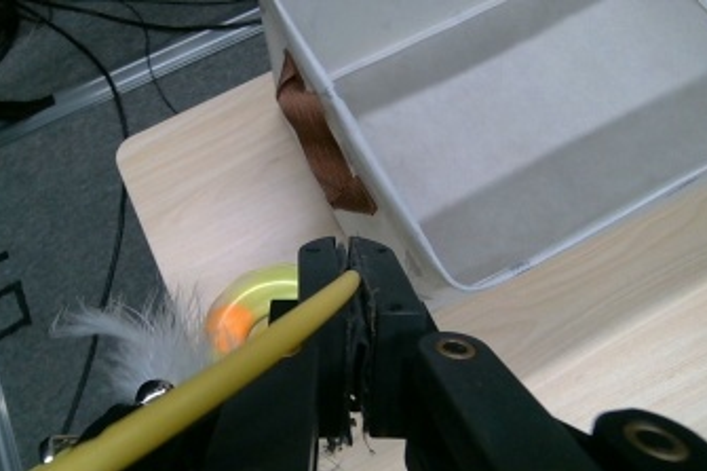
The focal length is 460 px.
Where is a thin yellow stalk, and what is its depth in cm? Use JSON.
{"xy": [277, 336], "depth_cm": 7.1}
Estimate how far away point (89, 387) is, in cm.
105.9
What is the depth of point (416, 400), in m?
0.077
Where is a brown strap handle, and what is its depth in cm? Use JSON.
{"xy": [319, 142], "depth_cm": 30.7}
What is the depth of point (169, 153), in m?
0.497
